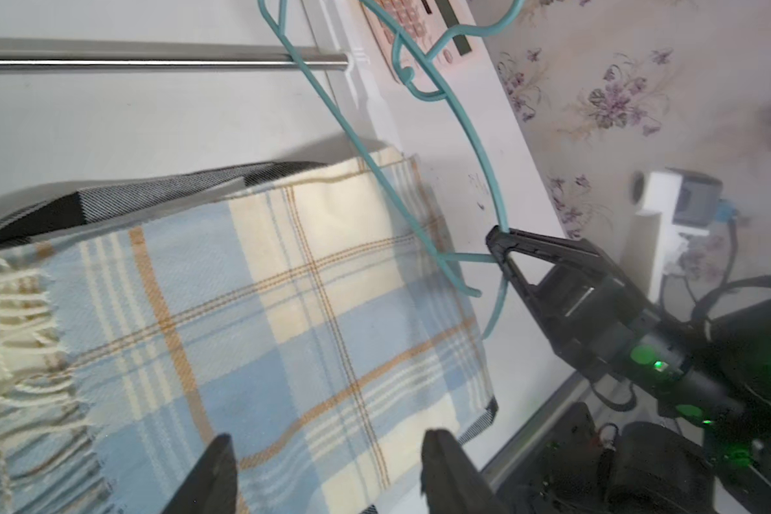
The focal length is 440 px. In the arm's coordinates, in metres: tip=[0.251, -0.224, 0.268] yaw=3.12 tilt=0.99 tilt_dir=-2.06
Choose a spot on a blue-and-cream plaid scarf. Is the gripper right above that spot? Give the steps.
Blue-and-cream plaid scarf: at (260, 304)
Spot straight below the gripper: (126, 410)
Offset right in the picture ~ 0.086 m
Offset up in the picture ~ 0.068 m
Picture right, in the arm's axes = (cos(yaw), sin(yaw)) = (cos(3.12), sin(3.12)) = (-1.000, 0.022)
Picture up, in the arm's axes = (-sin(yaw), cos(yaw)) = (-0.022, -1.000)
Move = offset right * picture right + offset up * picture up = 0.086 * (-1.000, 0.022) + 0.068 * (-0.022, -1.000) = (-0.087, -0.066) m
Target = tip + move = (0.251, -0.224) + (-0.087, -0.066) = (0.164, -0.290) m
Length of the move = sqrt((-0.087)**2 + (-0.066)**2) = 0.109 m
Lined up (within 0.02 m)? 0.109 >= 0.02, so no
